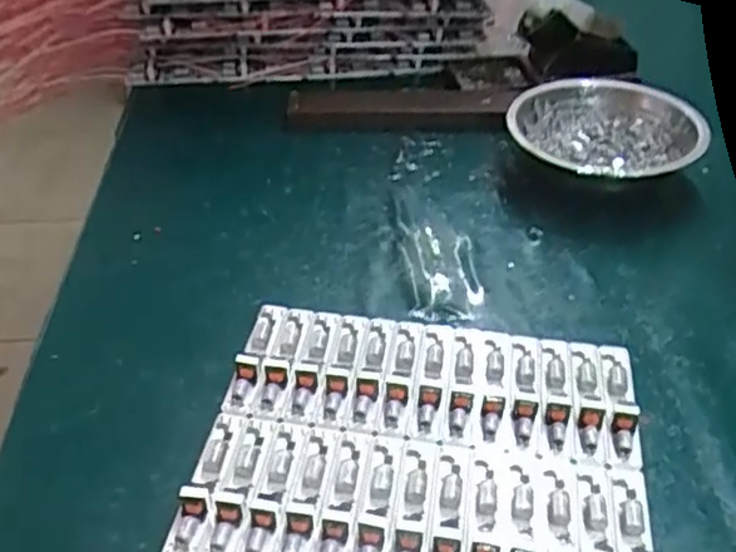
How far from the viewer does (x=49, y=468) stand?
0.33 metres

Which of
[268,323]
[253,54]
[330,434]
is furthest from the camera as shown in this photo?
[253,54]

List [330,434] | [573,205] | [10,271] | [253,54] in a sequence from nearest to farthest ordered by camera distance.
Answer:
[330,434] → [573,205] → [253,54] → [10,271]

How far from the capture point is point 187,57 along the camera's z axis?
611 millimetres

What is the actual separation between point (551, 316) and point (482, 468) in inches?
4.35

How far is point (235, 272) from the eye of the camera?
17.40 inches

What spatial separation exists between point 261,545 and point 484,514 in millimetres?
92

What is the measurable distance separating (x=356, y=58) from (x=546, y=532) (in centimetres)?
43.8

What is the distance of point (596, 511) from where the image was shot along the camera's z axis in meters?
0.31

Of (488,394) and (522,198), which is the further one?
(522,198)

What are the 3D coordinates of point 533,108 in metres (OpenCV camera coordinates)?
(0.118, -0.119, 0.527)

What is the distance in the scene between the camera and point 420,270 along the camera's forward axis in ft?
1.42

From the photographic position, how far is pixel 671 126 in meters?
0.51

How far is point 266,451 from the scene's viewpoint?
338 mm

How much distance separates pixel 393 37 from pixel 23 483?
1.446 ft

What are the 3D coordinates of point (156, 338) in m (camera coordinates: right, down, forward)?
(-0.113, 0.033, 0.397)

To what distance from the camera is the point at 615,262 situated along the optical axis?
1.446 ft

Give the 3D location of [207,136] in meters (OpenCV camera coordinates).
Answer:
(-0.127, -0.110, 0.586)

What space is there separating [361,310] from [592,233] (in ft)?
0.52

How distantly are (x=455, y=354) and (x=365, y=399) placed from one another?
5.4cm

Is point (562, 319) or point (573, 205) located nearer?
point (562, 319)

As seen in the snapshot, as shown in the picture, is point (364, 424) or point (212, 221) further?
point (212, 221)

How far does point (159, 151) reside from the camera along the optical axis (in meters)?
0.56
